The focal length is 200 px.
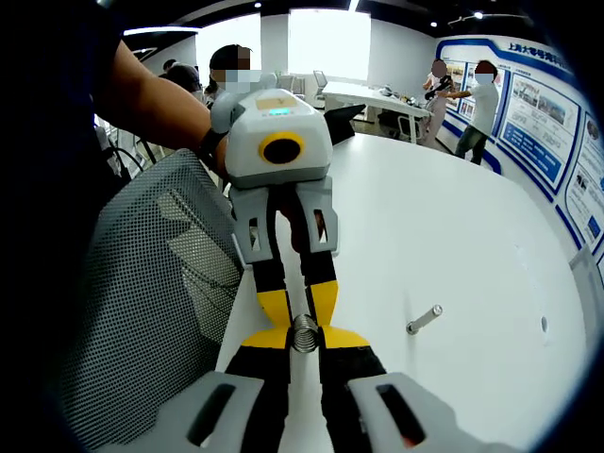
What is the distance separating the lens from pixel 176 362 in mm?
145

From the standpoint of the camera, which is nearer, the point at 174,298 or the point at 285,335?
the point at 285,335

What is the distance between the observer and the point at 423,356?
0.168 metres

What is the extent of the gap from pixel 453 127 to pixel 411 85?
1.330 meters

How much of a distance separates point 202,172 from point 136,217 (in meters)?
0.099

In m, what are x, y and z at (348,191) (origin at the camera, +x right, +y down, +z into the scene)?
(0.083, -0.081, 0.373)

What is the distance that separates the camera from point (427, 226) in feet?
1.026

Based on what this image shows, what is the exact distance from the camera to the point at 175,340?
15.5 cm

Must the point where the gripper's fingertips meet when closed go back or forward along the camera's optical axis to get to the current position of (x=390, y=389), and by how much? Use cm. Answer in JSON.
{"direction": "back", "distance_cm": 8.0}

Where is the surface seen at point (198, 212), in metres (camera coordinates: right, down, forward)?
(-0.128, -0.024, 0.214)

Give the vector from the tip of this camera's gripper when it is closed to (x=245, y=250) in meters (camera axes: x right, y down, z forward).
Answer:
(-0.047, -0.049, 0.012)

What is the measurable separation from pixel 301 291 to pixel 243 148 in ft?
0.577

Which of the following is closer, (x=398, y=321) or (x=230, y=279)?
(x=398, y=321)

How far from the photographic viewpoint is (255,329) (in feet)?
0.643

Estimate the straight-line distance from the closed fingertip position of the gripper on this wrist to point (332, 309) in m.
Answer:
0.020

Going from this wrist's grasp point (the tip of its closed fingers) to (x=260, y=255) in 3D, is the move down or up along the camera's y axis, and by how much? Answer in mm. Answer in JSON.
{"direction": "up", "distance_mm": 46}

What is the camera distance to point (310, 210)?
150 millimetres

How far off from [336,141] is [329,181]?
45.8 centimetres

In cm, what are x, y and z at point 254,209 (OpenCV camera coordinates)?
(-3.9, -1.8, 14.6)

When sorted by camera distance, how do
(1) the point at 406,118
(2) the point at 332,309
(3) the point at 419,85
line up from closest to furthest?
(2) the point at 332,309 → (1) the point at 406,118 → (3) the point at 419,85

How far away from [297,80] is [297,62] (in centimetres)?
49.4

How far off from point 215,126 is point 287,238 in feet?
0.641

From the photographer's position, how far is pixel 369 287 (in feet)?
0.769

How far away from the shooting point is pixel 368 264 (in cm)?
25.9

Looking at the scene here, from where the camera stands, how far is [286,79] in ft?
9.242

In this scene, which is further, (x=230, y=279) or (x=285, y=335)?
(x=230, y=279)

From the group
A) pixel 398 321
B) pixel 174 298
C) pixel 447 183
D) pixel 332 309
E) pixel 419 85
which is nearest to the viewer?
pixel 332 309
